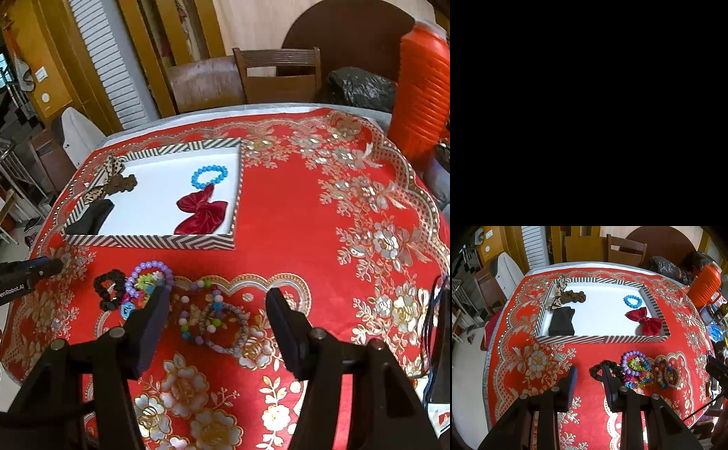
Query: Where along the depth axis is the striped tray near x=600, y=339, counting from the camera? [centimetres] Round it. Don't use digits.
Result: Twenty-two centimetres.
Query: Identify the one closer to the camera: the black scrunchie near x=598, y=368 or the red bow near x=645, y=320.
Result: The black scrunchie.
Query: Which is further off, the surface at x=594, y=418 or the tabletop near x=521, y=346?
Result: The tabletop near x=521, y=346.
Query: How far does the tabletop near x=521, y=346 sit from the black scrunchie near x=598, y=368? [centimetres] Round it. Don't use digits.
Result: Nineteen centimetres.
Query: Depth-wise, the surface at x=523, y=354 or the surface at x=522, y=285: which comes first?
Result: The surface at x=523, y=354.
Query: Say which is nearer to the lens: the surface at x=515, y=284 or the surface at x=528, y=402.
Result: The surface at x=528, y=402.
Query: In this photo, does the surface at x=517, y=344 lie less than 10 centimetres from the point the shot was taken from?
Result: No.
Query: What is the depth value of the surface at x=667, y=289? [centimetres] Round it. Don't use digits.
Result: Forty-one centimetres.
